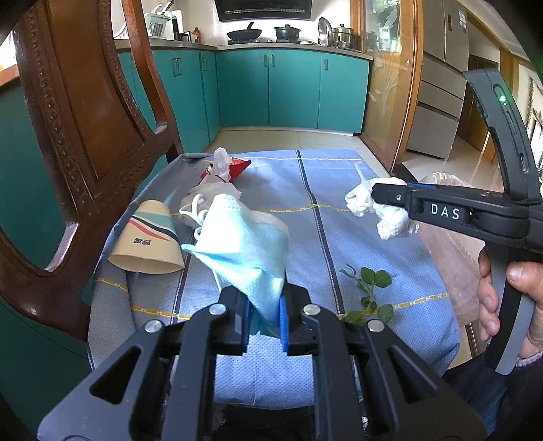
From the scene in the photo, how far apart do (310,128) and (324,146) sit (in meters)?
0.315

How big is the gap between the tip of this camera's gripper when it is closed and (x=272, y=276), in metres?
0.041

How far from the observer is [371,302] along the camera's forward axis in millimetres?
173

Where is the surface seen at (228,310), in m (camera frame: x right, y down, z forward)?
(-0.014, 0.037, 0.076)

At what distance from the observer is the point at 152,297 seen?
19.6cm

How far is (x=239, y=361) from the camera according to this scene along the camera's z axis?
150 millimetres

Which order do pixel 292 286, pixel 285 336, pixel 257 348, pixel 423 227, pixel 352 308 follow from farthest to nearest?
pixel 423 227 > pixel 352 308 > pixel 257 348 > pixel 292 286 > pixel 285 336

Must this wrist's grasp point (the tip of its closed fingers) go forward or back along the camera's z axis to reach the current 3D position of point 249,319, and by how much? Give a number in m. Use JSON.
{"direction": "back", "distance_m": 0.048}

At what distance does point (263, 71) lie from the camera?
54.33 inches

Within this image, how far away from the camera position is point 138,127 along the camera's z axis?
0.830 ft

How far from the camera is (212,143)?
1.548m

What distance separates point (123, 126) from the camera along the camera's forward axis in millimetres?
222

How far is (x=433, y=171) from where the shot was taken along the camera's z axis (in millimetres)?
1339

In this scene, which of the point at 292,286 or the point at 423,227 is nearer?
the point at 292,286

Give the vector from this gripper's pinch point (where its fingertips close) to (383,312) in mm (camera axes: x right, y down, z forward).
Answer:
(108, 50, 20)

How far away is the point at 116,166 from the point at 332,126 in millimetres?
1841

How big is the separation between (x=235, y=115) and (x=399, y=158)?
53.92 inches

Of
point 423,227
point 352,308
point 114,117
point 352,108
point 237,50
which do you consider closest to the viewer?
point 352,308

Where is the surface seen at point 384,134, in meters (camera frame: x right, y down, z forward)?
(0.909, -0.632, 1.289)

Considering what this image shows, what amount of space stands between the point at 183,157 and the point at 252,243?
0.359 metres

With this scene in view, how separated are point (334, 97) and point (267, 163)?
1.548 metres

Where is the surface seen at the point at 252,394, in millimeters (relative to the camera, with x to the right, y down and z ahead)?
(-9, 150, 129)

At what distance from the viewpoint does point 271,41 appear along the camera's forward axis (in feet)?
4.341

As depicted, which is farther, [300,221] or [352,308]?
[300,221]

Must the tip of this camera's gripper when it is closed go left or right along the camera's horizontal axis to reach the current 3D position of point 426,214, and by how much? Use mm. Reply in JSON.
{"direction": "right", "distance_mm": 97}

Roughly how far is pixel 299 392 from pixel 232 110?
1.868 metres

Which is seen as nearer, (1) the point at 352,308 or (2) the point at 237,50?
(1) the point at 352,308
